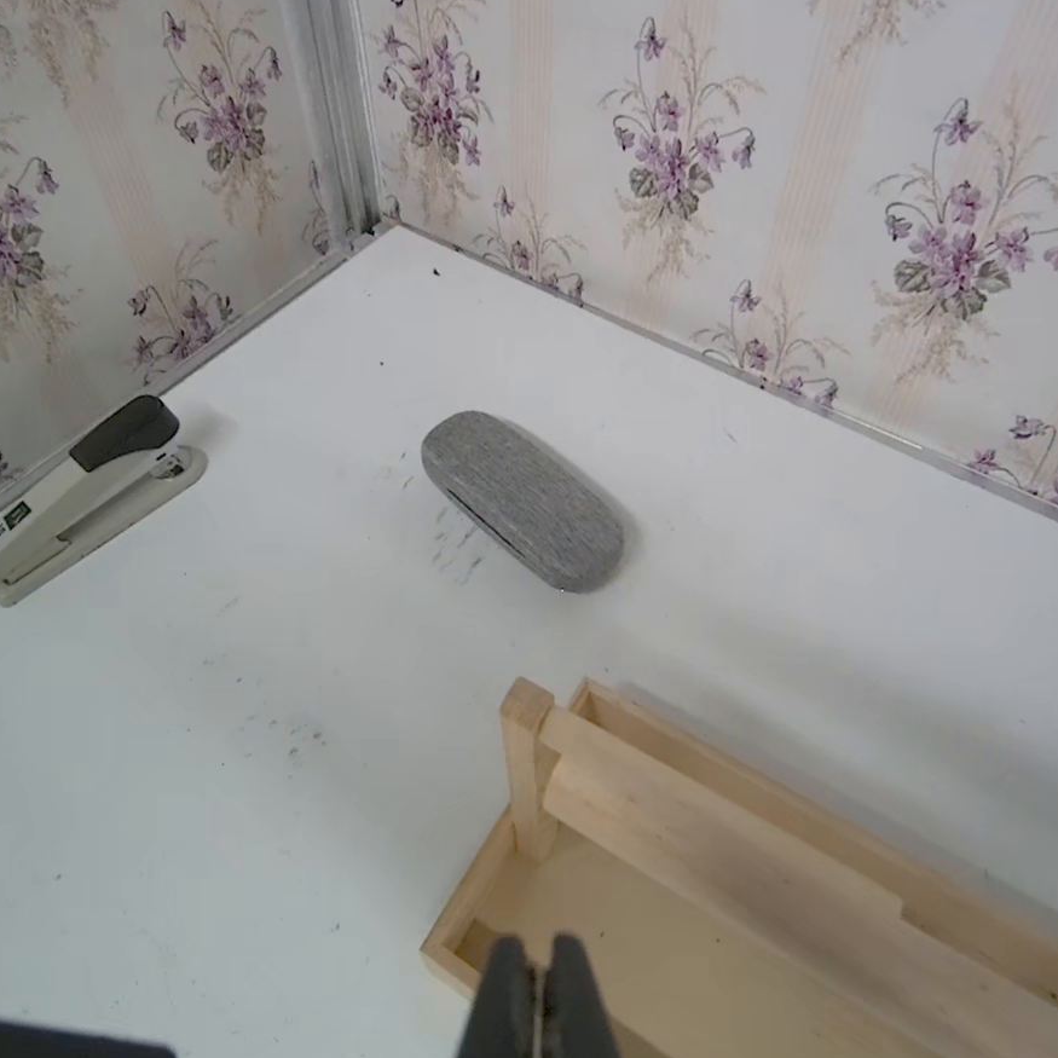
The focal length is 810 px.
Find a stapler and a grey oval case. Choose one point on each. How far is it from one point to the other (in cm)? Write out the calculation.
Stapler: pixel (123, 473), depth ~ 54.1 cm
Grey oval case: pixel (486, 463), depth ~ 54.2 cm
Offset across the image ~ 24.2 cm
Depth offset = 54.2 - 54.1 = 0.1 cm
Distance = sqrt(offset across the image**2 + depth offset**2) = sqrt(24.2**2 + 0.1**2) = 24.2 cm
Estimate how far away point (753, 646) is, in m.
0.50
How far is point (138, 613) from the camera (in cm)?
51.3
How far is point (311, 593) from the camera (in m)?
0.52
